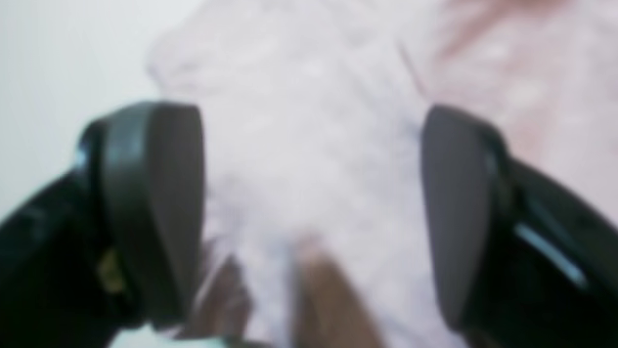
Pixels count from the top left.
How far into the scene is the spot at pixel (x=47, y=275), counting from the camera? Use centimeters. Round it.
7 centimeters
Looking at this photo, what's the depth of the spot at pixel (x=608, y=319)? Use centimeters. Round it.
6 centimeters
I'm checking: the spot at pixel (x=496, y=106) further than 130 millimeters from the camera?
yes
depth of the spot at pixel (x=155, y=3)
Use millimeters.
287 millimeters
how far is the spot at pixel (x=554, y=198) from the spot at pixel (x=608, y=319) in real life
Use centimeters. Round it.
2 centimeters
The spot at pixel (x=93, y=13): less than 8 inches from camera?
no
